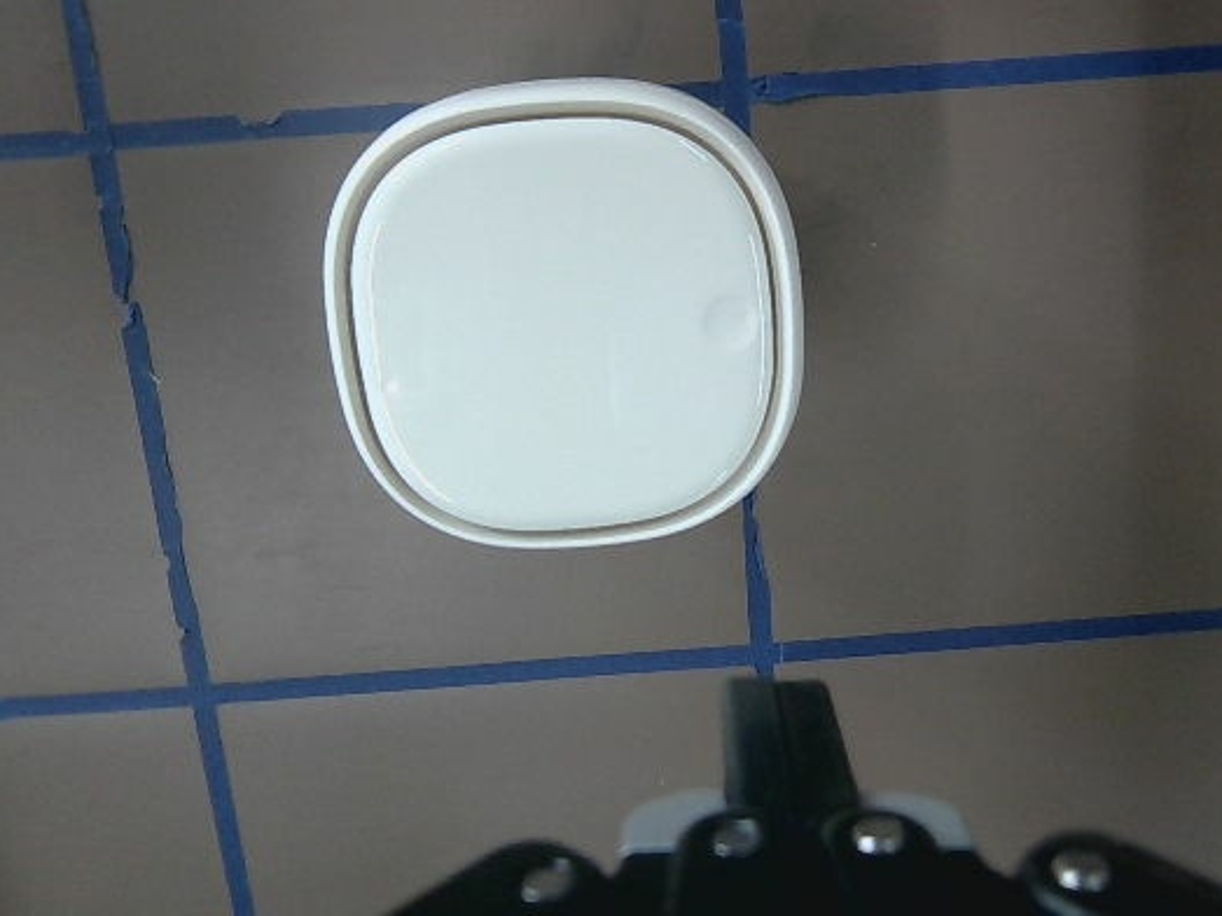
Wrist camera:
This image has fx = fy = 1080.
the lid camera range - 0.294 m.
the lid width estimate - 0.130 m.
